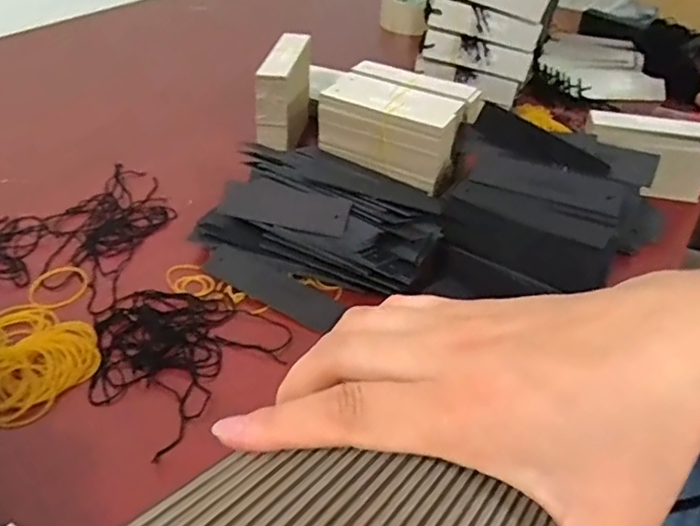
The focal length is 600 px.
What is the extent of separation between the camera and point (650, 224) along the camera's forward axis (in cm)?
58.3

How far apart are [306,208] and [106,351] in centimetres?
19.1

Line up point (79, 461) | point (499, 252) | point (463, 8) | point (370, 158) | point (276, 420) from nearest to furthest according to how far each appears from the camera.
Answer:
point (276, 420) < point (79, 461) < point (499, 252) < point (370, 158) < point (463, 8)

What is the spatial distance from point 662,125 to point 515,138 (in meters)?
0.187

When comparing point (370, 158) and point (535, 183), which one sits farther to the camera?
point (370, 158)

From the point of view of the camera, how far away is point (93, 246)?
536 millimetres

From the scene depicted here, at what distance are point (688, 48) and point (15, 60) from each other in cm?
111.1

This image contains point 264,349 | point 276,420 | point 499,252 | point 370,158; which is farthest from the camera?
point 370,158

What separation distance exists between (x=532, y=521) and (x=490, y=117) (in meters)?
0.447

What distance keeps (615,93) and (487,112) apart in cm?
47.4

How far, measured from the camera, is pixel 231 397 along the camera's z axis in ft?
1.364

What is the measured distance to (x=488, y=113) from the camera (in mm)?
570

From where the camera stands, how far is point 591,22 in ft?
3.719

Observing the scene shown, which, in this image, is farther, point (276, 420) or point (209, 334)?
point (209, 334)

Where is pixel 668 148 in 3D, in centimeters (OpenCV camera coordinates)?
(34.4, -12.3, 64.5)

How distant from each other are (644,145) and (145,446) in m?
0.577

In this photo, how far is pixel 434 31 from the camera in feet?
2.384

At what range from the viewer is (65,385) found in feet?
1.359

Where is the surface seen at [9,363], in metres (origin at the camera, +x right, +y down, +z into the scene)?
(-0.237, 0.070, 0.416)

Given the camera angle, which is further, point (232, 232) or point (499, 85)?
point (499, 85)

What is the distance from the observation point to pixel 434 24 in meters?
0.719

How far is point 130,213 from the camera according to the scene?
577mm

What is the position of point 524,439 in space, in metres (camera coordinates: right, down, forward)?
(0.050, 0.050, 0.171)
